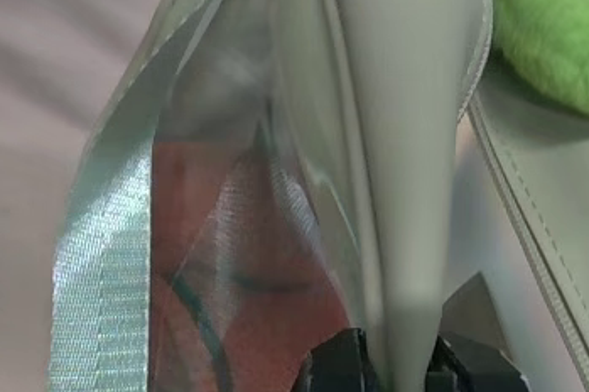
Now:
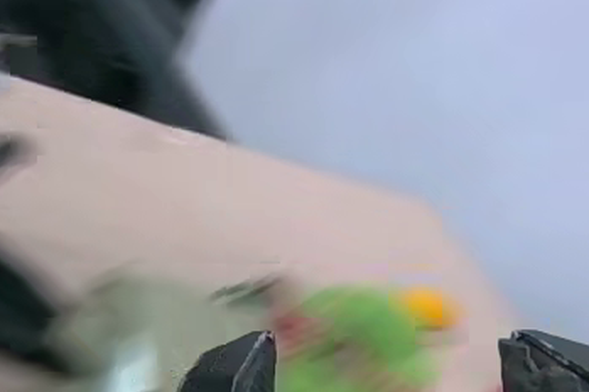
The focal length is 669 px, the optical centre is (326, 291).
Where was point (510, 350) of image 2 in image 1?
on the gripper
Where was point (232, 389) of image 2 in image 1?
on the gripper
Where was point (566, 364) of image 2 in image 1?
on the gripper
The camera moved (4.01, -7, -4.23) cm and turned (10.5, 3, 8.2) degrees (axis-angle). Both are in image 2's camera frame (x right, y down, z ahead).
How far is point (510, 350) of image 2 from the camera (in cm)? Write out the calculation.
In image 1: it moves with the camera, so can't triangulate
Depth by eye ≈ 9.9 cm
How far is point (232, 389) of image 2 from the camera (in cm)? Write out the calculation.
In image 1: it moves with the camera, so can't triangulate
Depth by eye ≈ 7.6 cm
